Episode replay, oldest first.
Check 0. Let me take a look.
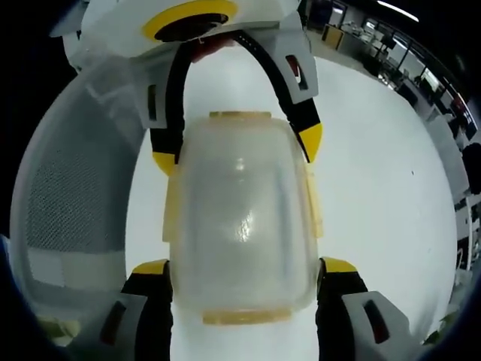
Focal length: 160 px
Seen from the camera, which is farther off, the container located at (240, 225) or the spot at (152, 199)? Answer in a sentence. Between the spot at (152, 199) and the container located at (240, 225), the one that lies farther from the camera is the spot at (152, 199).
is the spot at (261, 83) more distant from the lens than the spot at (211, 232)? Yes.
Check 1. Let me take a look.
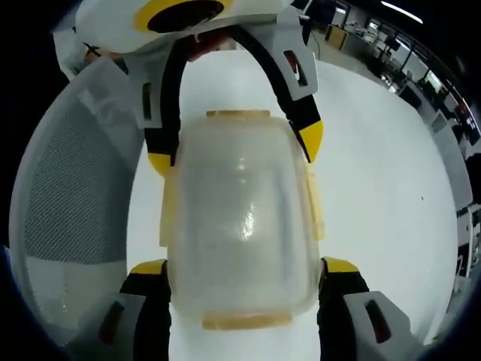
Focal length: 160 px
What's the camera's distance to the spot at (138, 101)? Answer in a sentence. The spot at (138, 101) has a depth from the camera of 0.083 meters.
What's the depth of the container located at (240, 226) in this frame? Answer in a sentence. The container located at (240, 226) lies at roughly 0.154 meters from the camera.
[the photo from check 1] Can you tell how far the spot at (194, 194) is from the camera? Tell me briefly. The spot at (194, 194) is at a depth of 0.160 meters.
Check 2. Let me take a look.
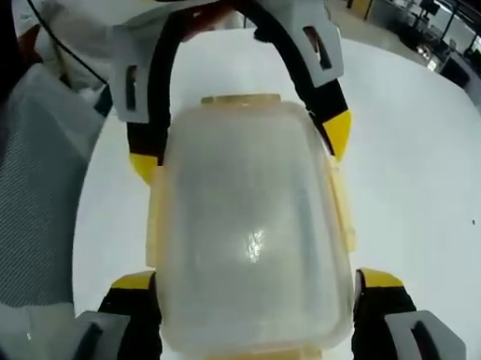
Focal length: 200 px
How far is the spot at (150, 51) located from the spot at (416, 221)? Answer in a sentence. The distance from the spot at (150, 51) to the spot at (416, 221) is 0.291 meters.
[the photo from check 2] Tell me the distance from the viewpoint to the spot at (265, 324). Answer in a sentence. From where the picture was taken, the spot at (265, 324) is about 0.117 meters away.
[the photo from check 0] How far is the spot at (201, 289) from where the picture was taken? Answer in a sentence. The distance between the lens and the spot at (201, 289) is 0.121 meters.
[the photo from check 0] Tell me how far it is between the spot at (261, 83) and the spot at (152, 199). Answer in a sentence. The vector from the spot at (261, 83) to the spot at (152, 199) has a length of 0.300 meters.
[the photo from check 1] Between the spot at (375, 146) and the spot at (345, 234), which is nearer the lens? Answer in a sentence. Of the two, the spot at (345, 234) and the spot at (375, 146), the one nearest the camera is the spot at (345, 234).
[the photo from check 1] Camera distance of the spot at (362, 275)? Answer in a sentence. As far as I can tell, the spot at (362, 275) is 0.150 meters from the camera.
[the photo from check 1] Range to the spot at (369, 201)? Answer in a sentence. The photo places the spot at (369, 201) at a depth of 0.192 meters.
